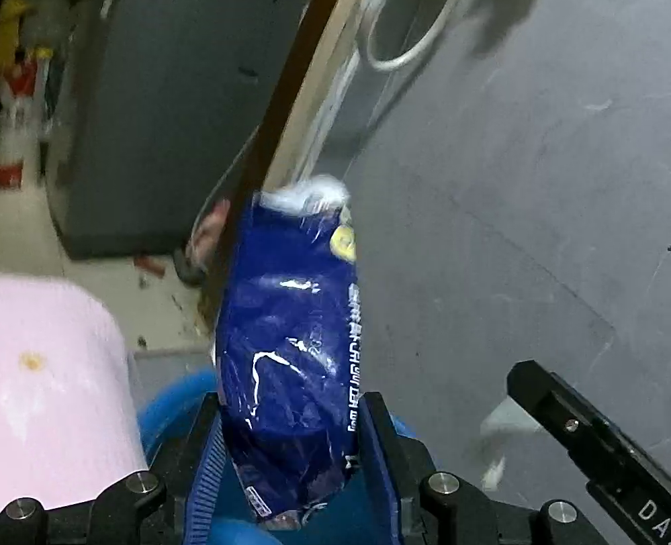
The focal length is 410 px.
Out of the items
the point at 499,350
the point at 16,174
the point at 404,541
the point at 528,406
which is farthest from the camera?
the point at 16,174

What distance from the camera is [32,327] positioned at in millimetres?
177

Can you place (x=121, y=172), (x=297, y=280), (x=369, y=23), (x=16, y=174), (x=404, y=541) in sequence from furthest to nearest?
(x=16, y=174)
(x=121, y=172)
(x=369, y=23)
(x=297, y=280)
(x=404, y=541)

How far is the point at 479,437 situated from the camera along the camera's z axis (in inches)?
24.84

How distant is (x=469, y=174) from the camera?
0.663m

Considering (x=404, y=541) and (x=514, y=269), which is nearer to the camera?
(x=404, y=541)

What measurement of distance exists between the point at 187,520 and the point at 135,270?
3.770 feet

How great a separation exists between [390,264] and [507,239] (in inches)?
9.57

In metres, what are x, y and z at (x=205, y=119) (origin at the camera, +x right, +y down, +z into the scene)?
(-0.332, -0.409, 1.000)

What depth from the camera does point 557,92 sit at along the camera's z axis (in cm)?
53.8

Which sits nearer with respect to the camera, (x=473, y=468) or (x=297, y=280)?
(x=297, y=280)

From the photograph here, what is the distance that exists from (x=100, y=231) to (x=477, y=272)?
940mm

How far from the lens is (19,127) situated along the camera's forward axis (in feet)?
3.449

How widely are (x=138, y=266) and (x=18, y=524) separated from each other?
1.171m

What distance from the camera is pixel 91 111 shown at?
78.0 centimetres

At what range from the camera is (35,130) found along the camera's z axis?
111.5cm

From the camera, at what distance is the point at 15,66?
0.950 m

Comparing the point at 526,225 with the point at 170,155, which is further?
the point at 170,155

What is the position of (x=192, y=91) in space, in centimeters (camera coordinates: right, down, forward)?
(-34.7, -46.4, 92.5)

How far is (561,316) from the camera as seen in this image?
0.545 meters

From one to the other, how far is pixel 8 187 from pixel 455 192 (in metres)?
1.431

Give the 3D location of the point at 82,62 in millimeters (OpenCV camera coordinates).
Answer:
(-651, -580, 844)

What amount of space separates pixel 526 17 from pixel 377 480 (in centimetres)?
75.1
